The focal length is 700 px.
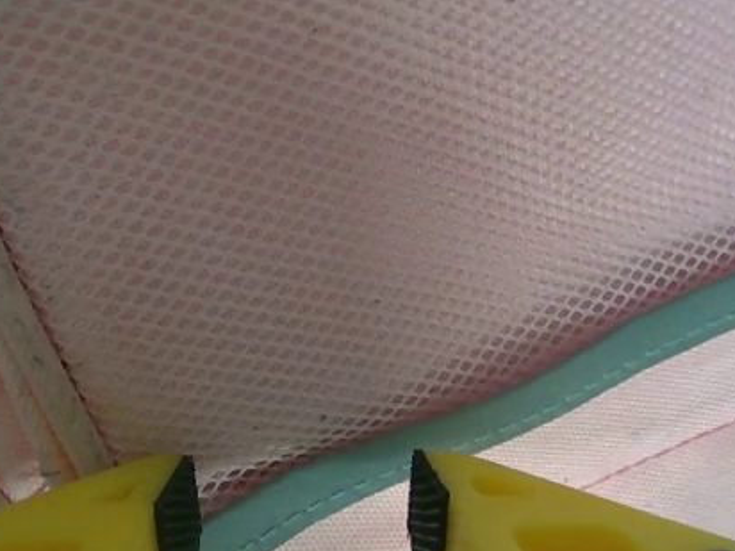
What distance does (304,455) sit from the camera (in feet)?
0.32

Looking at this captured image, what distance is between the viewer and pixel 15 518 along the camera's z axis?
70mm

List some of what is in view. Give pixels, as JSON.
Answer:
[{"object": "mesh pocket", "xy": [396, 120]}]

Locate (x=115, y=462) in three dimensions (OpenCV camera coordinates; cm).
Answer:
(-3.3, 2.4, 8.9)

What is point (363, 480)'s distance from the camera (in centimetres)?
10.0

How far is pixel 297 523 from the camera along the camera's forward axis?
9.9cm

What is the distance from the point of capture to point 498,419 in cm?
10.4

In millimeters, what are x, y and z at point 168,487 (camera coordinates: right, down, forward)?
(-23, 24, 80)

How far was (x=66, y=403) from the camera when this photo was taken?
84 millimetres

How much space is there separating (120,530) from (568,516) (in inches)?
1.78

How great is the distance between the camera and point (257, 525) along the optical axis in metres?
0.10

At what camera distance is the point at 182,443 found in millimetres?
89
